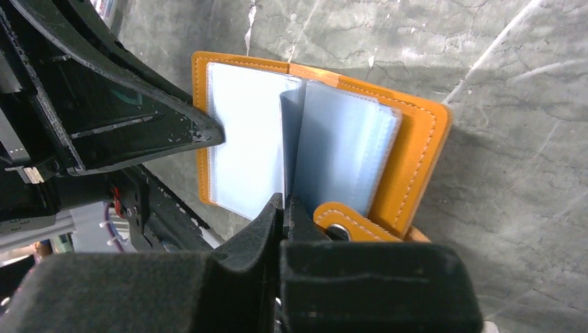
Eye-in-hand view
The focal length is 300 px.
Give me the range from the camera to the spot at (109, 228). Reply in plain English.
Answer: The spot at (109, 228) has a depth from the camera of 44.4 cm.
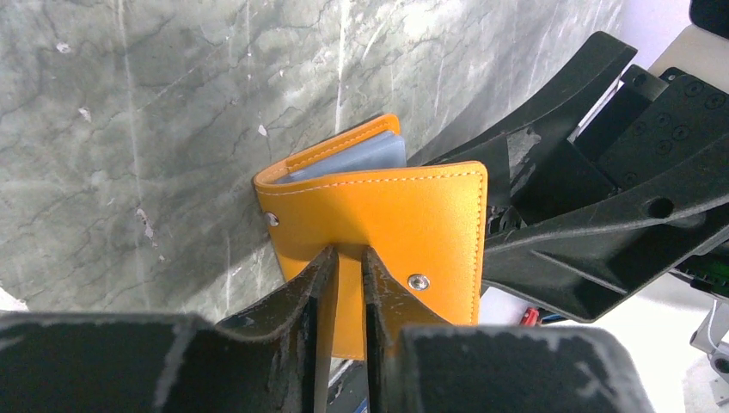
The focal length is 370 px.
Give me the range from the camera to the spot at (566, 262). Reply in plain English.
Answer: The spot at (566, 262) has a depth from the camera of 15.8 cm.
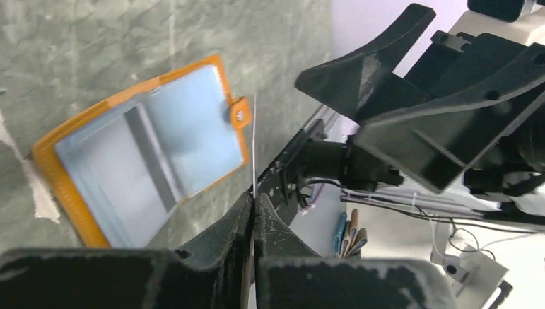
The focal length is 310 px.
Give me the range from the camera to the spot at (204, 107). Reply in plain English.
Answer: The spot at (204, 107) has a depth from the camera of 24.7 cm.
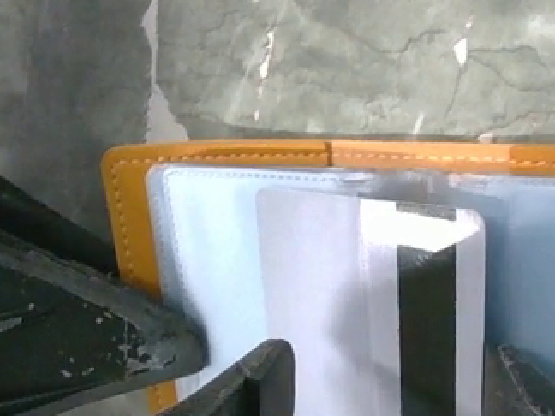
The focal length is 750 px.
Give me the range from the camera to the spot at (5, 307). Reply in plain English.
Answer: The spot at (5, 307) has a depth from the camera of 17.9 cm.
